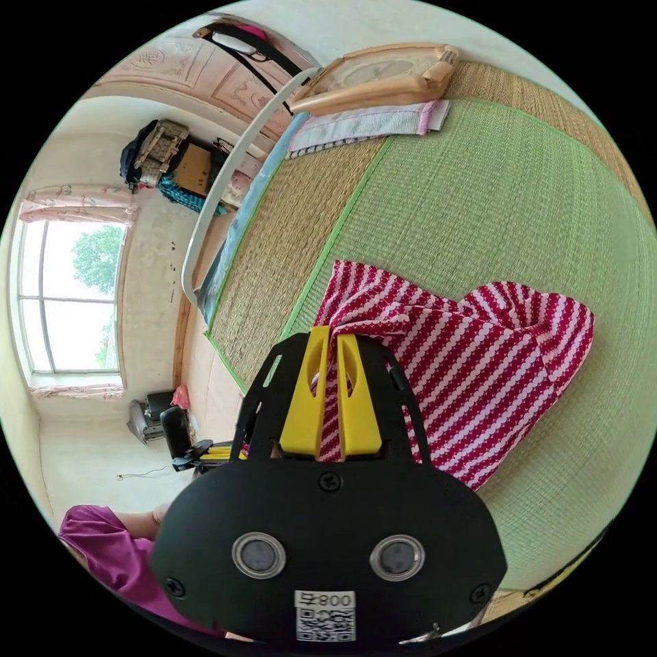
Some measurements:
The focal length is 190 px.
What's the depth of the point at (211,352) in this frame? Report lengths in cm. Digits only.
176.9
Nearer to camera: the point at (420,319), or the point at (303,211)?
point at (420,319)
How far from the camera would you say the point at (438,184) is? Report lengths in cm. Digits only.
19.4
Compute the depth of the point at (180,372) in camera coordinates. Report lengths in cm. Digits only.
245.8
